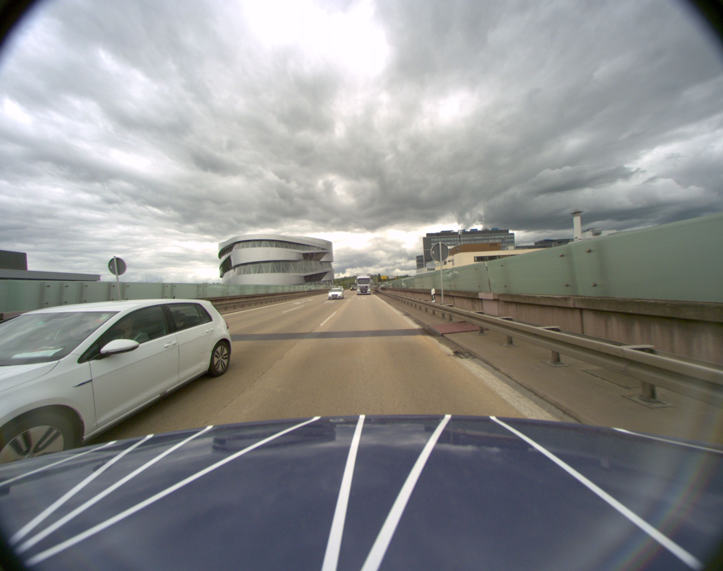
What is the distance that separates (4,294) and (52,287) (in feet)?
3.90

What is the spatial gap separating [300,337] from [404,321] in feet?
14.9

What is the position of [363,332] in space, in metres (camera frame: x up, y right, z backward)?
(-1.59, 0.03, -9.23)

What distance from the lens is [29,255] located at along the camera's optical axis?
191ft

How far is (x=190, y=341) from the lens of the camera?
153 inches

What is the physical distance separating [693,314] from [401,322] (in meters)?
8.04

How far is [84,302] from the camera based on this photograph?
10112mm

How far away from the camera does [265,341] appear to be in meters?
8.15

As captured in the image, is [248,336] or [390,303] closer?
[248,336]

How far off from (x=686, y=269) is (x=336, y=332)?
811 centimetres

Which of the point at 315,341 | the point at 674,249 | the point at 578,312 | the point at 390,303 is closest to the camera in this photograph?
the point at 674,249

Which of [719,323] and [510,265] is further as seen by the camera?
[510,265]

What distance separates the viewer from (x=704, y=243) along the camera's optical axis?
289 centimetres

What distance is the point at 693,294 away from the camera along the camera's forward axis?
10.2 feet

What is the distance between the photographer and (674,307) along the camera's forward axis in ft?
10.7

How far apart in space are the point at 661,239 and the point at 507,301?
3666 mm

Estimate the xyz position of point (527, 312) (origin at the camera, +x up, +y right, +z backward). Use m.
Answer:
(-0.59, 4.07, -6.27)

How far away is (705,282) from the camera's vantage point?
117 inches

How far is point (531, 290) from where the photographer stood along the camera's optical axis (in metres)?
6.15

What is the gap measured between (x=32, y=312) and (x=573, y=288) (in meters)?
15.6

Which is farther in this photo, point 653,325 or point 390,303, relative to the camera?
point 390,303

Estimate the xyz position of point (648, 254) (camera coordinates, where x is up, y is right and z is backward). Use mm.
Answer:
(463, 3963, -3524)

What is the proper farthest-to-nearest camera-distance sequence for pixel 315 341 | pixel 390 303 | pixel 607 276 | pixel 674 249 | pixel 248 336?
pixel 390 303, pixel 248 336, pixel 315 341, pixel 607 276, pixel 674 249
